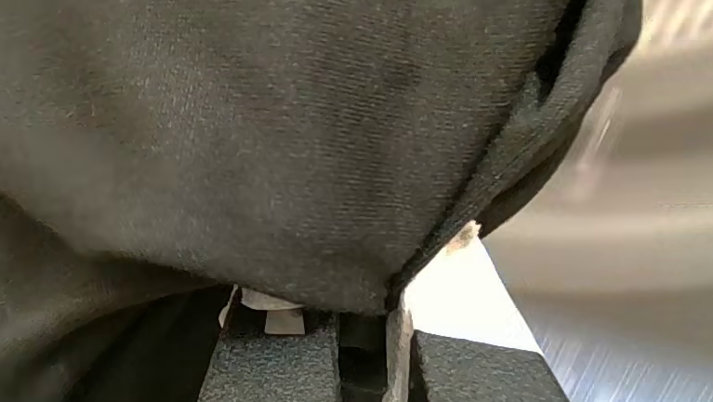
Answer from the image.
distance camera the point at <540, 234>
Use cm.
Close to 26.3 cm.

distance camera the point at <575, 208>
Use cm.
Close to 26.7 cm.

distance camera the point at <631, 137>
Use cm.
Close to 26.0 cm.

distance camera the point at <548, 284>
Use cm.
Close to 26.5 cm.

